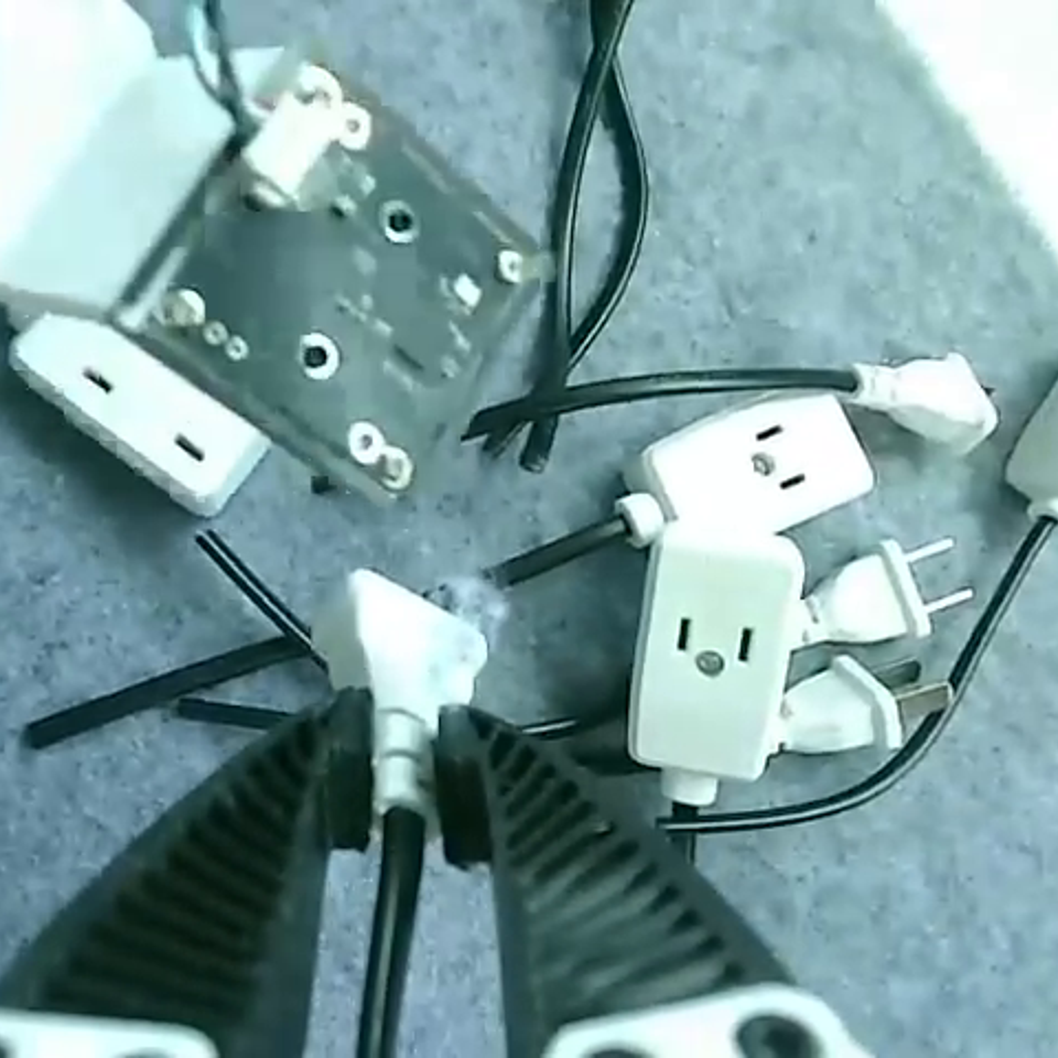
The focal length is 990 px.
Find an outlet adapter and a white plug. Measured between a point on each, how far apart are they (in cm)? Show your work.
Outlet adapter: at (139, 408), depth: about 19.8 cm
White plug: at (719, 633), depth: about 20.0 cm
Difference across the image: about 12.4 cm
Depth difference = 20.0 - 19.8 = 0.2 cm
Straight-line distance = sqrt(difference across the image^2 + depth difference^2) = sqrt(12.4^2 + 0.2^2) = 12.4 cm
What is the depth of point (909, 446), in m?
0.255
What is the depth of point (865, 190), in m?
0.267
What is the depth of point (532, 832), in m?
0.100
